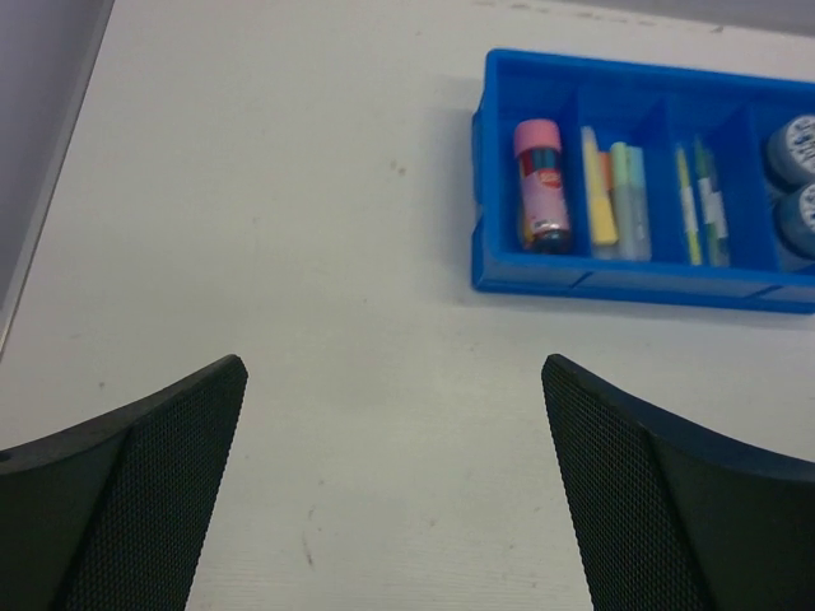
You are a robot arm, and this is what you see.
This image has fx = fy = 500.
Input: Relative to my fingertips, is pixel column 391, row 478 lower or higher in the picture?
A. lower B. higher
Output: A
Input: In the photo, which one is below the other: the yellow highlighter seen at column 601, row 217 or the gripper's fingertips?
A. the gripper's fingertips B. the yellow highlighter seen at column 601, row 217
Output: A
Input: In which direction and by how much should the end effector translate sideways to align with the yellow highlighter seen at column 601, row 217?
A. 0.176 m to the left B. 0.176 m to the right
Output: B
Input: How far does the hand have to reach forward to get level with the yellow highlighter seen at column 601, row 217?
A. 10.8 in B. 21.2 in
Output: A
